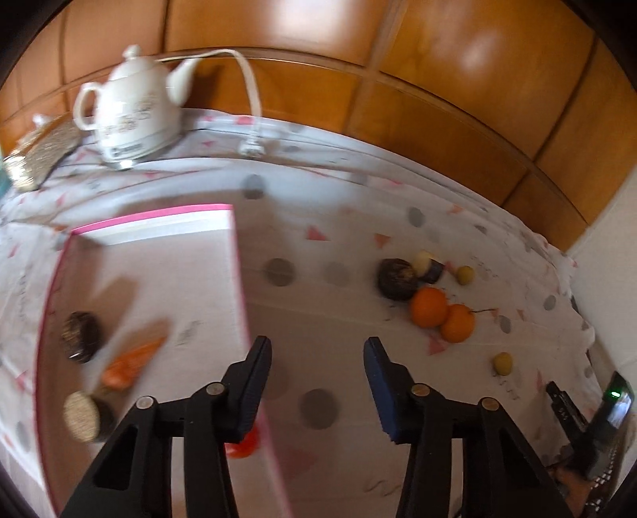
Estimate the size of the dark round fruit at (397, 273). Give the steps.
Actual size ≈ 4.1 cm
Opposite edges: (397, 258), (397, 300)
Apparent size = 300 − 258 = 42 px
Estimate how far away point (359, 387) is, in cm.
17.3
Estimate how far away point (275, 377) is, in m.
0.163
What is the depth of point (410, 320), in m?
0.223
